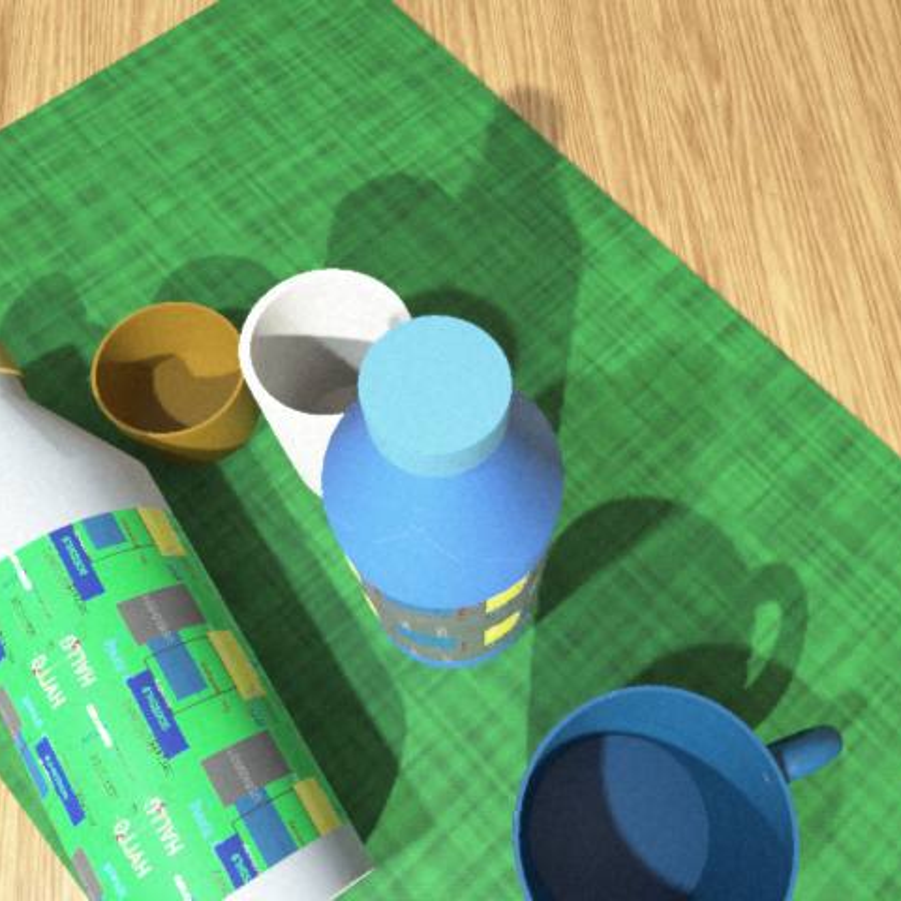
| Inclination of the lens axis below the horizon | 69° |
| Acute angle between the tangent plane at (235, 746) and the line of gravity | 51° |
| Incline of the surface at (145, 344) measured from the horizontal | 86° |
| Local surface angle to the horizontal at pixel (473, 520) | 64° |
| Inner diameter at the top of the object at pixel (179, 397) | 50mm |
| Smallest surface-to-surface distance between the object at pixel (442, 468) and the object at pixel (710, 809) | 33mm |
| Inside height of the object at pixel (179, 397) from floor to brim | 32mm |
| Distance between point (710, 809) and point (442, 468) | 192mm |
